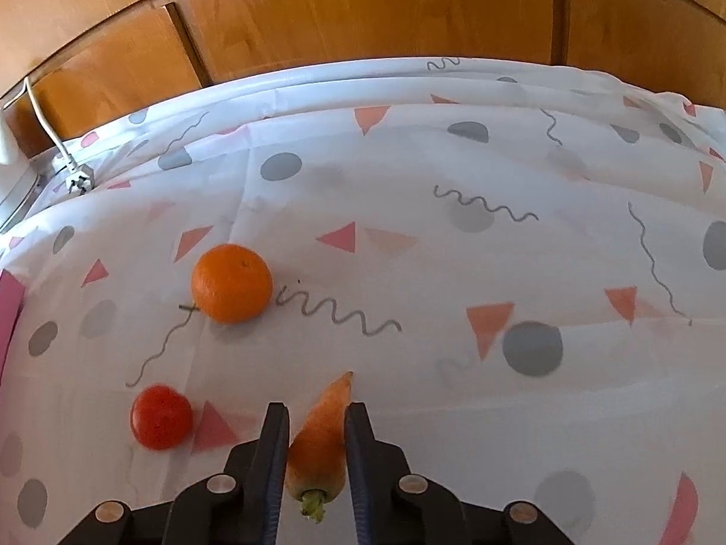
If the carrot at column 315, row 479 is tapped gently on its right side as the camera sees it, so it shifts a bit, are the tomato at column 162, row 420 and the carrot at column 315, row 479 further apart or closer together afterwards? Closer together
If crop_x is updated from the carrot at column 315, row 479's center x to the tomato at column 162, row 420's center x, does the crop move toward the right or left? Left
Is the claim 'the carrot at column 315, row 479 is nearer the camera than the small orange at column 232, row 283' true? Yes
If the robot was trying to centre the small orange at column 232, row 283, did its aim overshoot to the right? Yes
A horizontal line sweeps down the photo from the top edge. Which of the small orange at column 232, row 283 or the carrot at column 315, row 479 does it touch first? The small orange
